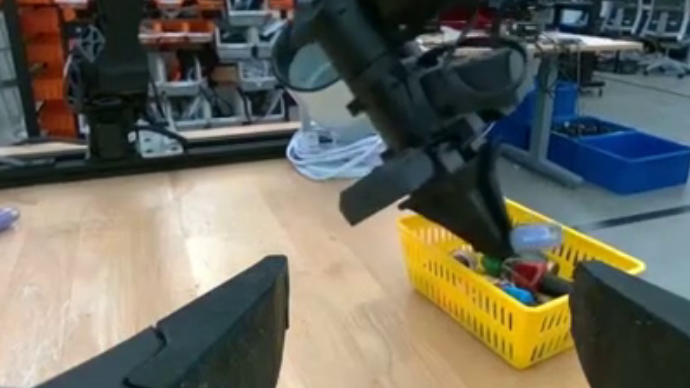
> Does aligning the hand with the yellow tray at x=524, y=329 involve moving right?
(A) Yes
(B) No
(A)
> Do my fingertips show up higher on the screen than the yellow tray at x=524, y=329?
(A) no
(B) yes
(B)
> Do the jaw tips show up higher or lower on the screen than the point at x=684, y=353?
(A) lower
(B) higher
(B)
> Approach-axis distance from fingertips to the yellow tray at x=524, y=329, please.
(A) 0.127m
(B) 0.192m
(B)
